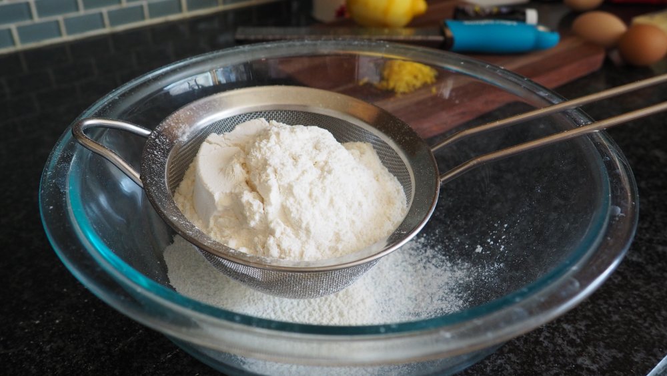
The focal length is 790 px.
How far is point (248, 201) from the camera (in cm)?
40.6
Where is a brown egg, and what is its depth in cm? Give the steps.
Pixel: (599, 28)
Edges: (572, 23), (624, 32)
Size in pixels = √((624 - 572)² + (32 - 23)²) = 53 px
True size ≈ 4.8 cm
Depth = focal length · true size / size in pixels = 790 · 4.8 / 53 = 71.5 cm
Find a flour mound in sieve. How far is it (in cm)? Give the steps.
Pixel: (290, 193)
Edges: (184, 181), (406, 207)
Size in pixels = √((406 - 184)² + (207 - 181)²) = 224 px
True size ≈ 11.8 cm
Depth = focal length · true size / size in pixels = 790 · 11.8 / 224 = 41.6 cm
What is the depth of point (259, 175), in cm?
41.3
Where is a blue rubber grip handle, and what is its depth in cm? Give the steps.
Pixel: (497, 37)
Edges: (445, 33), (559, 39)
Size in pixels = √((559 - 445)² + (39 - 33)²) = 114 px
True size ≈ 9.5 cm
Depth = focal length · true size / size in pixels = 790 · 9.5 / 114 = 65.8 cm
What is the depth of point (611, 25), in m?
0.714
